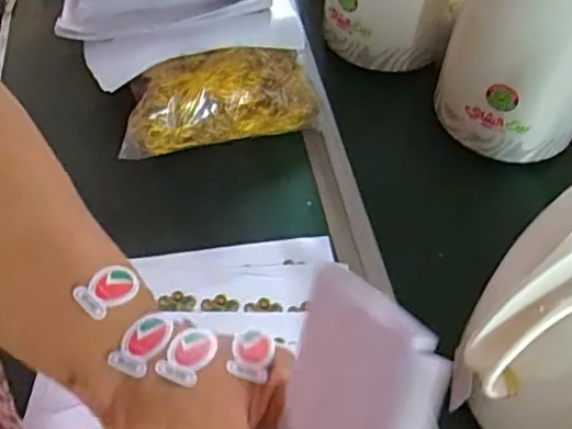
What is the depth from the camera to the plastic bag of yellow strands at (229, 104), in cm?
64.2
